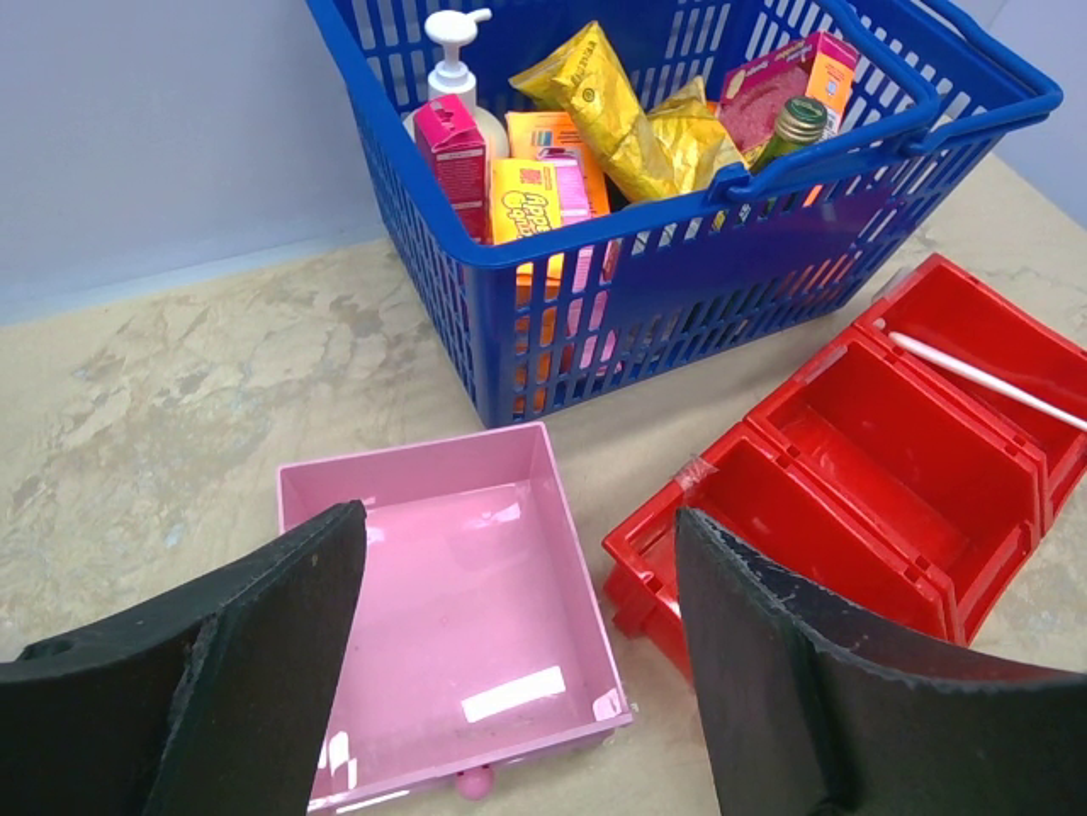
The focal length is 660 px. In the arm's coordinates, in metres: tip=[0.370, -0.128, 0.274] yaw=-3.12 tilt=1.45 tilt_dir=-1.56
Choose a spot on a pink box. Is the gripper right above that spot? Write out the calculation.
Pink box: pixel (450, 143)
Going straight down, the gripper lands at: (502, 729)
Gap right in the image ~ -0.042 m
Gap up in the image ~ 0.275 m
Image right, in the arm's axes = (cos(yaw), sin(yaw)) = (cos(-3.12), sin(-3.12)) = (-1.000, -0.022)
Image up, in the arm's axes = (-sin(yaw), cos(yaw)) = (0.022, -1.000)
Move = gap right * image right + gap up * image up = -0.042 * (-1.000, -0.022) + 0.275 * (0.022, -1.000) = (0.048, -0.274) m
New position = tip + move = (0.370, -0.128) + (0.048, -0.274) = (0.418, -0.402) m
Length of the move = sqrt(0.048**2 + (-0.274)**2) = 0.278 m
Lined up (within 0.02 m)? 0.278 >= 0.02, so no
